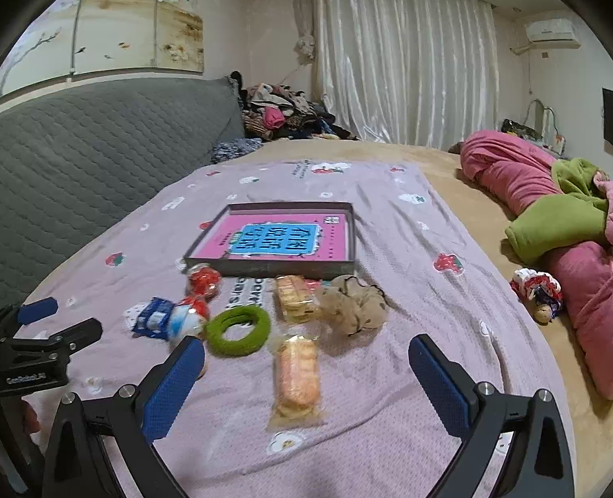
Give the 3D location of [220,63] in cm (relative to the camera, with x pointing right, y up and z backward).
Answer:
(-76.8, 167.8, -164.3)

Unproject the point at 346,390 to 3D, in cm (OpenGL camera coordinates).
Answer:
(4.1, -14.2, -21.8)

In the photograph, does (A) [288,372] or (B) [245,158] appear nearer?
(A) [288,372]

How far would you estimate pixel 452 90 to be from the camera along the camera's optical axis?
2002 mm

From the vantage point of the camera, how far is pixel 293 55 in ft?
7.04

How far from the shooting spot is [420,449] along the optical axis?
0.496ft

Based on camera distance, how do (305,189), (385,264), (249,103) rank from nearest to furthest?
(385,264), (305,189), (249,103)

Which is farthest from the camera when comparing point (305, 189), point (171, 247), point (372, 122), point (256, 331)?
point (372, 122)

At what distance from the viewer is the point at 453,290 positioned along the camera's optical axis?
12.83 inches

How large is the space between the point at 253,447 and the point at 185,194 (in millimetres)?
788

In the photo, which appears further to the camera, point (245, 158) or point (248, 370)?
point (245, 158)

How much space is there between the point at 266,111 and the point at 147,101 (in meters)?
1.12

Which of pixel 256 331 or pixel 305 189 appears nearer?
pixel 256 331

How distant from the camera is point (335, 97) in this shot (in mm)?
2273

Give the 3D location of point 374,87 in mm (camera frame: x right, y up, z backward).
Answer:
(703, 1716, -2109)

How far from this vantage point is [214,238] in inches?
20.22

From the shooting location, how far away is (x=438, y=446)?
0.15m

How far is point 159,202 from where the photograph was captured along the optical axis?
72.5 cm

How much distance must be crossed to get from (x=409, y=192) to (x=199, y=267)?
0.59 m

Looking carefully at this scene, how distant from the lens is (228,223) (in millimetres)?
569

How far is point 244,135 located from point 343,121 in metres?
1.16

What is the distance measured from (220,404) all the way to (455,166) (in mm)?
1361

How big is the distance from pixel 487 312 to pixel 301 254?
1.076 feet
